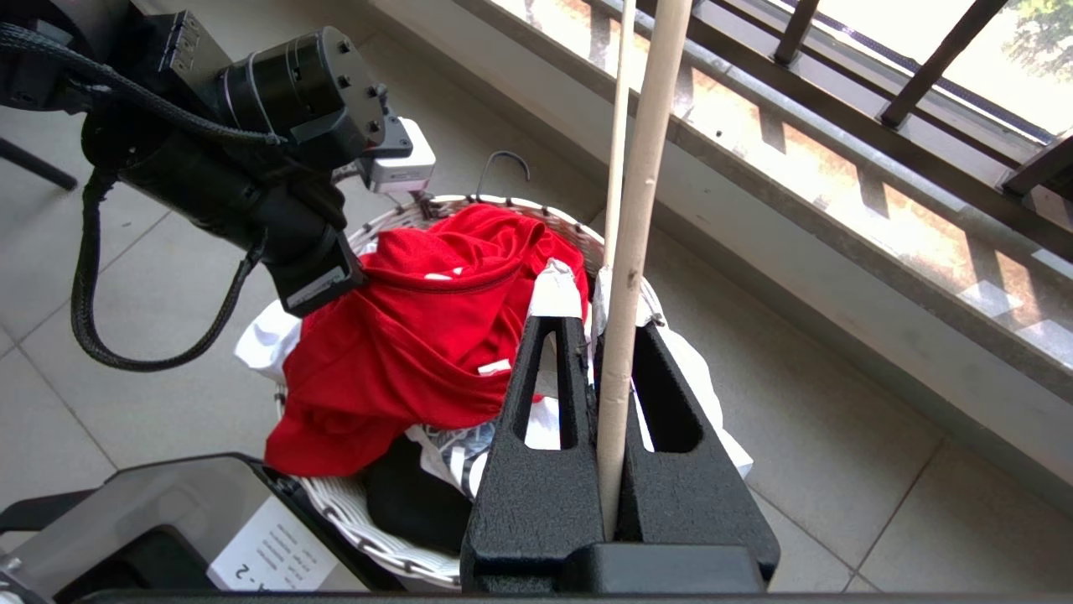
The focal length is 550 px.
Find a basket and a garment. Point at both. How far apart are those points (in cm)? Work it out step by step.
Basket: at (337, 493), depth ≈ 49.2 cm
Garment: at (396, 345), depth ≈ 41.1 cm
Difference in the image plane ≈ 16.1 cm
Depth difference = 49.2 − 41.1 = 8.1 cm
Straight-line distance = √(difference in the image plane² + depth difference²) = √(16.1² + 8.1²) = 18.0 cm
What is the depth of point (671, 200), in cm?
79.6
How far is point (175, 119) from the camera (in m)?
0.24
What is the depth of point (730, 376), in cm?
80.6
